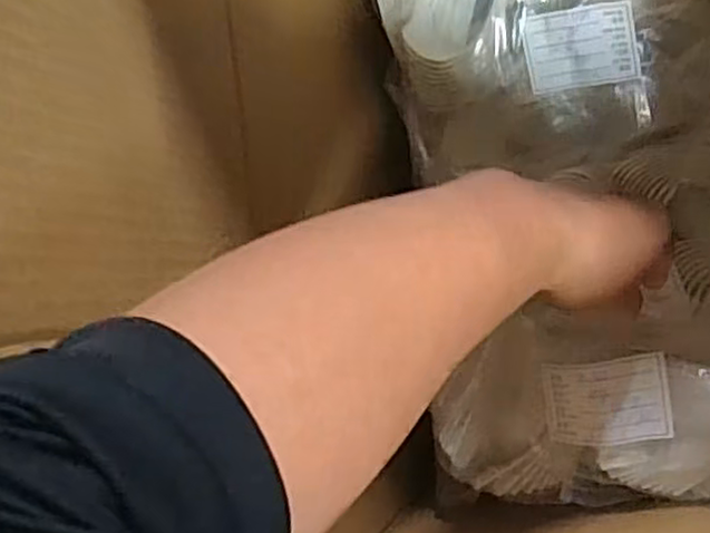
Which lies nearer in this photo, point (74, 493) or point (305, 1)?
point (74, 493)

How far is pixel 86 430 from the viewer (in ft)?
0.508

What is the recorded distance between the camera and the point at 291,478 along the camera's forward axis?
18.1 centimetres

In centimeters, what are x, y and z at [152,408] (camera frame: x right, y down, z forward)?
(-3.7, 2.8, 16.3)

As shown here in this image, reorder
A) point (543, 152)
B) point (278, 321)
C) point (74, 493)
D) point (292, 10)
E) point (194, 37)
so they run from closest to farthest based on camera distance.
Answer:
point (74, 493)
point (278, 321)
point (194, 37)
point (292, 10)
point (543, 152)

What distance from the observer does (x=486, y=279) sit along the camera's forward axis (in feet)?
0.869

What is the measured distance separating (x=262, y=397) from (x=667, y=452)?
0.335 metres

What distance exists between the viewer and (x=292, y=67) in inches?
19.88

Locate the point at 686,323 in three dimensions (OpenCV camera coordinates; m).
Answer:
(0.217, 0.038, 0.466)

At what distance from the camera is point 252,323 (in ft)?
0.645

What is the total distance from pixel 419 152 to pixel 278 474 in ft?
1.372

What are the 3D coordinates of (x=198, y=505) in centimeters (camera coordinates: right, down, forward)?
(-2.8, 4.6, 15.9)

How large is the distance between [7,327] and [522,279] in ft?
0.539

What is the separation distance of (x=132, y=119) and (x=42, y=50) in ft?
0.144

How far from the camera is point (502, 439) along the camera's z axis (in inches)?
19.02

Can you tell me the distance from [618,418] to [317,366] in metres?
0.301

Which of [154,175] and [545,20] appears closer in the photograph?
[154,175]

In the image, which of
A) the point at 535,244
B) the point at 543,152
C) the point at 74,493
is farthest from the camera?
the point at 543,152

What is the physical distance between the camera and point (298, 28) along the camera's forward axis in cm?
51.8

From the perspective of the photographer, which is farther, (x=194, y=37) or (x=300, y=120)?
(x=300, y=120)

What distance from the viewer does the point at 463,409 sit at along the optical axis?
0.490 meters

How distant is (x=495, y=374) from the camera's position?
1.589 feet

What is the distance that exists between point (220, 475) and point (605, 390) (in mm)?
324
